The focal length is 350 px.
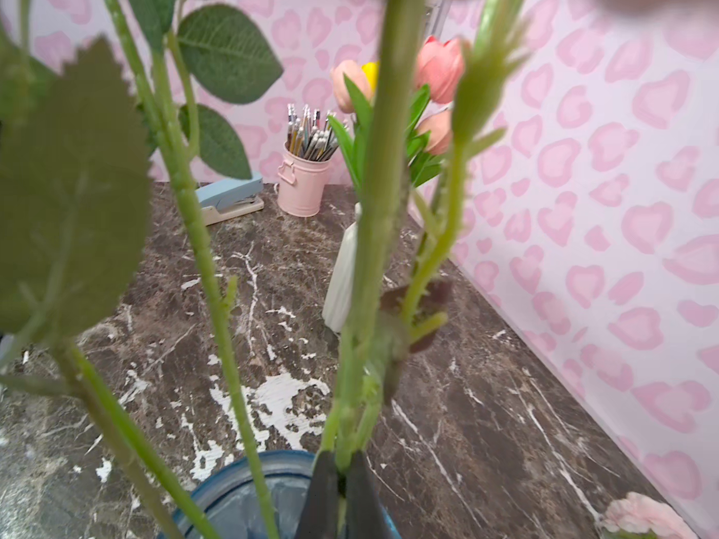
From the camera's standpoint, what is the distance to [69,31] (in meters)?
0.53

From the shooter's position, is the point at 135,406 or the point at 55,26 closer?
the point at 135,406

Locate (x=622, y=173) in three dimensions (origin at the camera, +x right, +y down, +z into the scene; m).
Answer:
(0.373, -0.127, 0.520)

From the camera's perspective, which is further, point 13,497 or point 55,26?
point 55,26

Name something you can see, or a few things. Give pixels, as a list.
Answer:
- thick green stem (377, 222)
- white vase (344, 280)
- green bud (488, 44)

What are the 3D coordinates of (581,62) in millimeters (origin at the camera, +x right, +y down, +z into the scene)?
(336, -295, 555)

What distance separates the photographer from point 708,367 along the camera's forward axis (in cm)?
45.7

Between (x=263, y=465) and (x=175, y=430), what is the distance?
0.861 ft

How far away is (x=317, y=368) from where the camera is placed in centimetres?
45.3

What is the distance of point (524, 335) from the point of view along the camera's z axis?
63.8 centimetres

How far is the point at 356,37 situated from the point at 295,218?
1.258ft

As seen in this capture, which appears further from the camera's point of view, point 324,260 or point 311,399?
point 324,260

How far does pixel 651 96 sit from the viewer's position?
1.601 feet

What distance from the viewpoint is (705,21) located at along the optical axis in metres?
0.44

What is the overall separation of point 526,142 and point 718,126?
24.2cm

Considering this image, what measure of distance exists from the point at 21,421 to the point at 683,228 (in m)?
0.78

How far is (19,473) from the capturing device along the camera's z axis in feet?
0.92

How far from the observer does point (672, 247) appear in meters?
0.48
